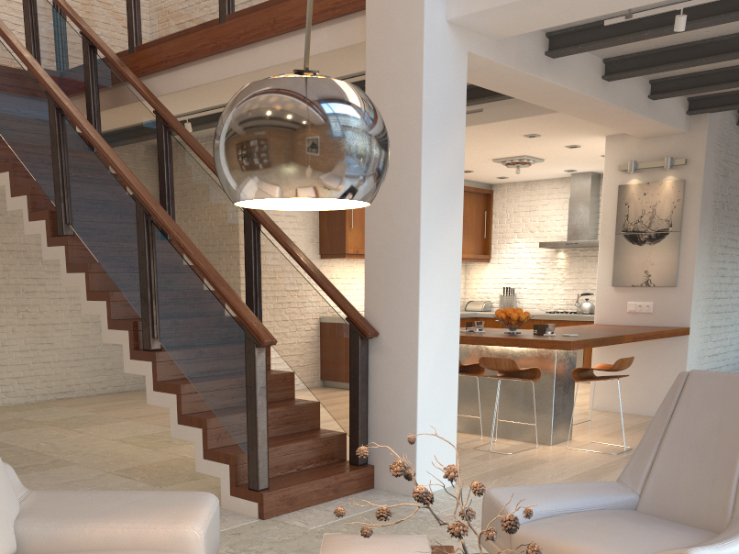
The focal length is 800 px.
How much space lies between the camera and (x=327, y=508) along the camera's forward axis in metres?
4.70

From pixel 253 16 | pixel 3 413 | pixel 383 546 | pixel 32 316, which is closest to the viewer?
pixel 383 546

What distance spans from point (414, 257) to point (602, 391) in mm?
4429

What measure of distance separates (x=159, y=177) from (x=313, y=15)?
1738 millimetres

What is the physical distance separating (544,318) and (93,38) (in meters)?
6.90

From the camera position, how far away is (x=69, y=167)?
5790 mm

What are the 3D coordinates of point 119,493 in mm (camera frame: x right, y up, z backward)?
(-1008, -854, -3091)

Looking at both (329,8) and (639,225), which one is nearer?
(329,8)

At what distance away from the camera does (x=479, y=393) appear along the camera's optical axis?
23.4ft

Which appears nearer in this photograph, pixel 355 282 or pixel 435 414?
pixel 435 414

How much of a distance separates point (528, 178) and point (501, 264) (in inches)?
52.1

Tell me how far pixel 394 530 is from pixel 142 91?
4.16m

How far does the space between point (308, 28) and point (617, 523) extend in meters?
2.34

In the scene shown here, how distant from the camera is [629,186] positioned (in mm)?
8507

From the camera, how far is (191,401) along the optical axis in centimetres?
499

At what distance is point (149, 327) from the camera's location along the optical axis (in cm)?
515

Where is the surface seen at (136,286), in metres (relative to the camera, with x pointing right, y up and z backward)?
(-1.53, -0.06, -5.30)

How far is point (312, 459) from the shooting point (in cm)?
511

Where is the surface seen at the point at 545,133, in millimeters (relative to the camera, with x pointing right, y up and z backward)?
(1756, 1386, -8556)

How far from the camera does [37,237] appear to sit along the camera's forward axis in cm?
923

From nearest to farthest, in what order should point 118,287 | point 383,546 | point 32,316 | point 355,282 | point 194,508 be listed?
point 383,546
point 194,508
point 118,287
point 32,316
point 355,282

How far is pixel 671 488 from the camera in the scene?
10.6 feet

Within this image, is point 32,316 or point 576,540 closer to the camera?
point 576,540
